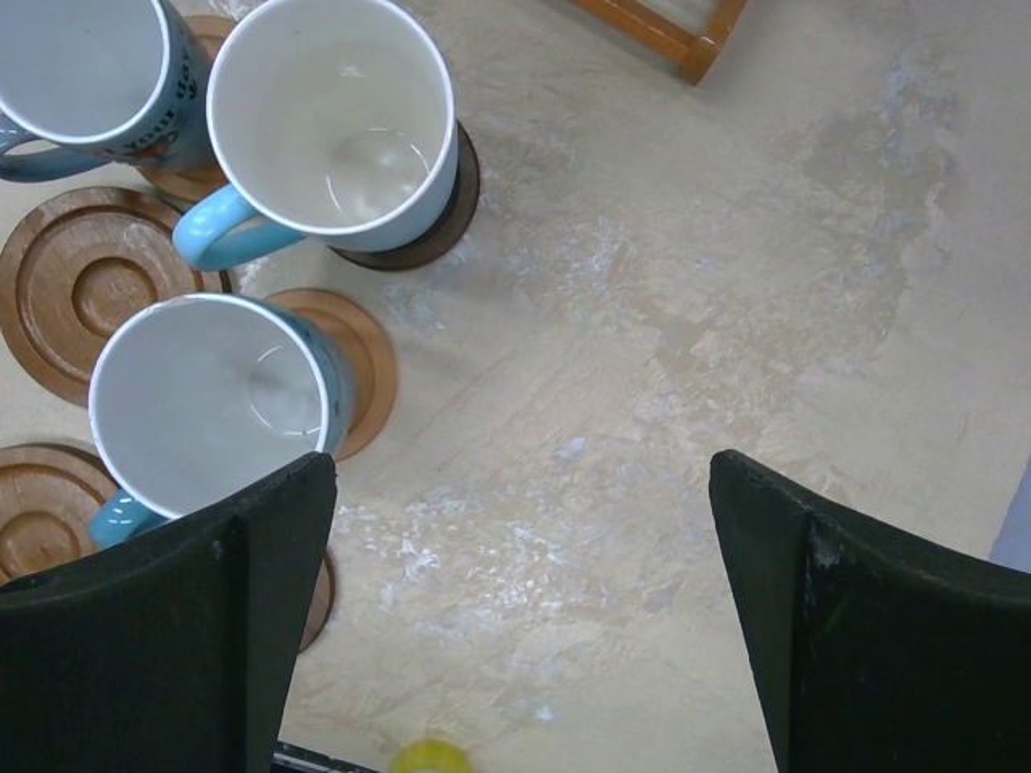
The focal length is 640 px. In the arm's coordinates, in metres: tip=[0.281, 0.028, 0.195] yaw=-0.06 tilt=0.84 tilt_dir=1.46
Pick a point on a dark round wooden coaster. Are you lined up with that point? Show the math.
Dark round wooden coaster: at (91, 256)
Going straight down, the gripper lands at: (505, 407)
Gap right in the picture: about -0.202 m
Gap up in the picture: about 0.077 m
Picture right, in the arm's axes = (cos(yaw), sin(yaw)) = (cos(-0.06), sin(-0.06)) = (0.998, -0.060)
Picture up, in the arm's axes = (-sin(yaw), cos(yaw)) = (0.060, 0.998)
Move = gap right * picture right + gap up * picture up = -0.202 * (0.998, -0.060) + 0.077 * (0.060, 0.998) = (-0.197, 0.089) m
Goal = tip + move = (0.281, 0.028) + (-0.197, 0.089) = (0.084, 0.117) m
Length of the move = sqrt((-0.197)^2 + 0.089^2) = 0.216 m
Lined up (within 0.02 m)? 0.216 >= 0.02, so no
